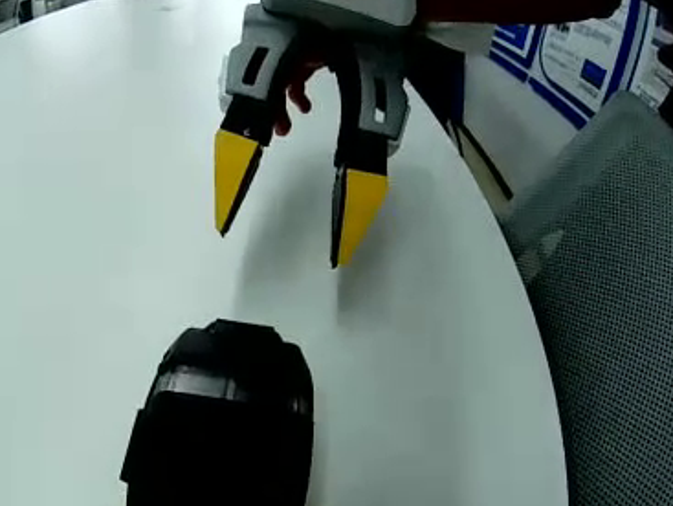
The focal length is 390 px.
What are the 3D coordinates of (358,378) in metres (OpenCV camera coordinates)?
(0.013, 0.063, 0.193)

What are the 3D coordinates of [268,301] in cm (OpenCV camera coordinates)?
(-3.8, 2.7, 21.3)

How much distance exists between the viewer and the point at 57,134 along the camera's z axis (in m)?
0.303

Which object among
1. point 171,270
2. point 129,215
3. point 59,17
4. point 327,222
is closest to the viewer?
point 171,270

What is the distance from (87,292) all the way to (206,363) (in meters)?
0.147

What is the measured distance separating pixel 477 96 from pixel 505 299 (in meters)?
2.883

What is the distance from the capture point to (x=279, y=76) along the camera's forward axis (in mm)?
193

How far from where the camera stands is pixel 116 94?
38.5cm

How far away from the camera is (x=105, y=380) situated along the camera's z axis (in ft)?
0.504

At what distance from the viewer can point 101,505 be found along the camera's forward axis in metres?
0.113

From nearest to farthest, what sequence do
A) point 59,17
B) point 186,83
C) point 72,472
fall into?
point 72,472 → point 186,83 → point 59,17

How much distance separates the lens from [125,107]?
1.182ft

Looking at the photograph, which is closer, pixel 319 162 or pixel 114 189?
pixel 114 189

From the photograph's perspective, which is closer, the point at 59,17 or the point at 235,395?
the point at 235,395

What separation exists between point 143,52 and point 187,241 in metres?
0.486

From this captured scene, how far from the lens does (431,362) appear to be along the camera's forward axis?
0.213 metres

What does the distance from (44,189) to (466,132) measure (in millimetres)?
3060

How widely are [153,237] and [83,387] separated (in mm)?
109

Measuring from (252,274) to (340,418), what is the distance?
0.099m

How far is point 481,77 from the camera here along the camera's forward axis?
8.495ft

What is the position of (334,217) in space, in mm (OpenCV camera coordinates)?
(-1, -18, 197)

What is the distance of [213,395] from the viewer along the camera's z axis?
8.0 centimetres

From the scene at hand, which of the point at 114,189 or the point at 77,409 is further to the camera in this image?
the point at 114,189
